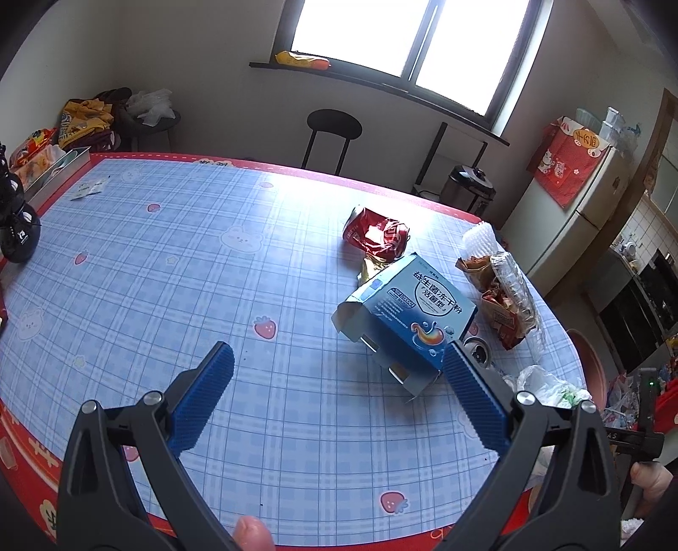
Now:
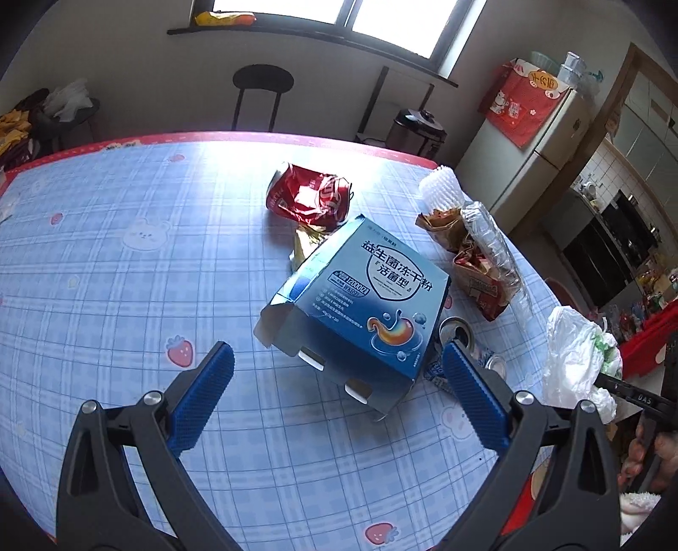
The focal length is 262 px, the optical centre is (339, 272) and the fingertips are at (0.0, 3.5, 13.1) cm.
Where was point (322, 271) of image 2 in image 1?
[384, 286]
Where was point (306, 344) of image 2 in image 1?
[366, 333]
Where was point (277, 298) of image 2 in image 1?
[351, 298]
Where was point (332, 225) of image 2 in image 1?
[392, 258]
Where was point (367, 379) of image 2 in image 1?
[405, 366]
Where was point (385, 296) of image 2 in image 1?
[426, 311]
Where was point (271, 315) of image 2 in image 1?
[345, 308]
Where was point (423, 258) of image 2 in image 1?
[457, 291]
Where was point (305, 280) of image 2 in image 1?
[371, 290]
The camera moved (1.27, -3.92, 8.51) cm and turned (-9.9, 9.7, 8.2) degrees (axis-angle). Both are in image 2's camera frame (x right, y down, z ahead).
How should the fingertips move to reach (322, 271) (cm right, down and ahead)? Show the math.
Same point in image 1: (384, 286)
Lens distortion: small
Without the rotation = (384, 286) rotated by (9.9, -9.7, -8.2) degrees = (338, 237)
Disparity in y = 237 - 271 = -34 px
Pixels from centre = 237 - 272 = -35 px
Depth = (focal length * move down - pixels from centre * move ahead) / disparity = (262 * (-3.92) - (-35) * 8.51) / (-34) = (-1027.04 - (-297.85)) / (-34) = -729.19 / (-34) = 21.4 cm
Right of the camera = (x - centre x) * depth / focal length = (322 - 339) * 21.4 / 262 = -1.4 cm
Down from the camera = (y - centre y) * depth / focal length = (271 - 272) * 21.4 / 262 = -0.1 cm
Offset = (right, down, depth) - fingertips = (-1.4, -0.1, 21.4) - (0.0, 3.5, 13.1) = (-1.4, -3.6, 8.3) cm
Between the fingers? no
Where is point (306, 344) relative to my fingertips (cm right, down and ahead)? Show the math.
Same point in image 1: (366, 333)
Lens distortion: small
Without the rotation = (366, 333) rotated by (9.9, -9.7, -8.2) degrees = (326, 285)
Disparity in y = 285 - 344 = -59 px
Pixels from centre = 285 - 272 = 13 px
Depth = (focal length * move down - pixels from centre * move ahead) / disparity = (262 * (-3.92) - 13 * 8.51) / (-59) = (-1027.04 - 110.63) / (-59) = -1137.67 / (-59) = 19.3 cm
Right of the camera: about -2.5 cm
Down from the camera: about 5.5 cm
Offset = (right, down, depth) - fingertips = (-2.5, 5.5, 19.3) - (0.0, 3.5, 13.1) = (-2.5, 2.0, 6.2) cm
Between the fingers? no
